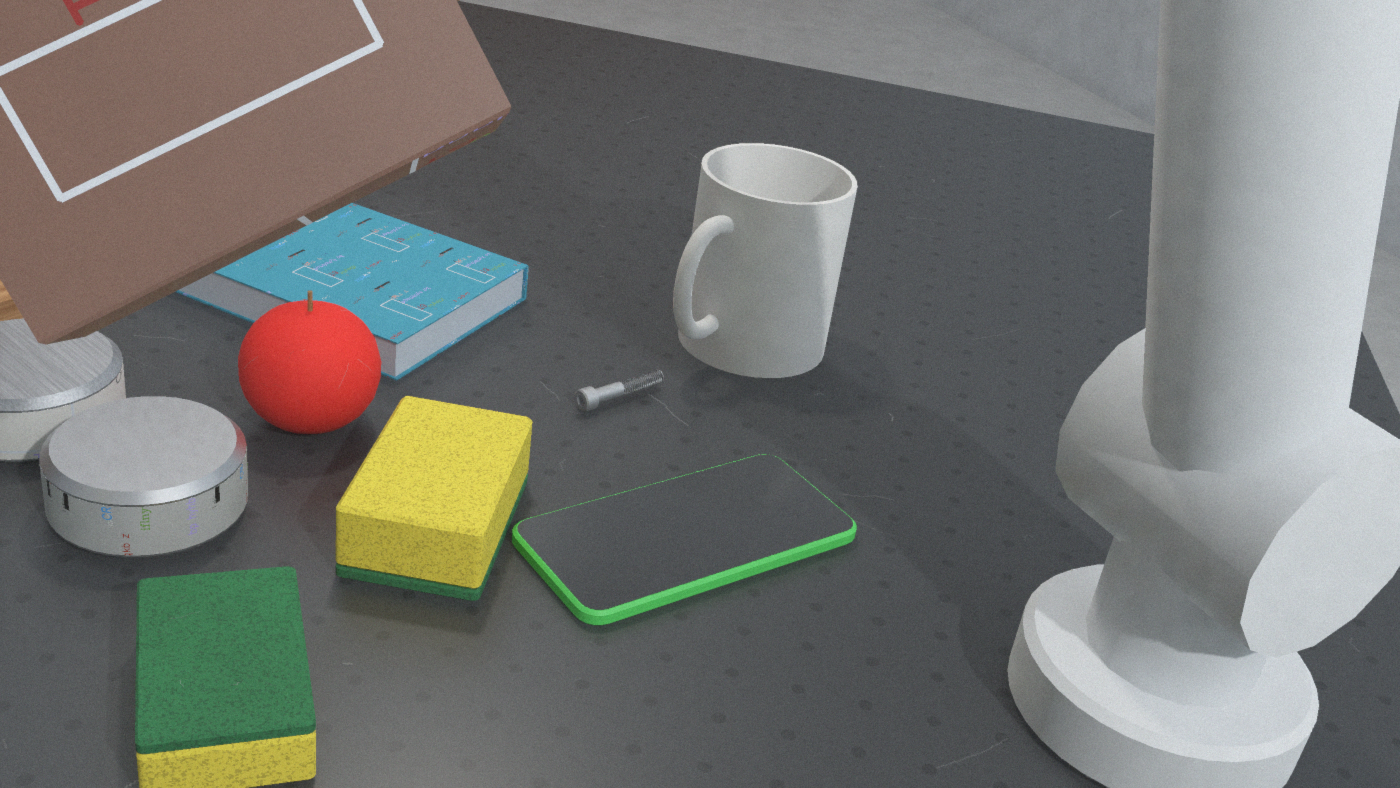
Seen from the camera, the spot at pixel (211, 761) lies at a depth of 19.6 inches.
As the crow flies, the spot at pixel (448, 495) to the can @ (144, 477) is 5.0 inches.
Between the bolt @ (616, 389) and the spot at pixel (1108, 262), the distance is 17.5 inches.
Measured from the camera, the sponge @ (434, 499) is 24.2 inches away.
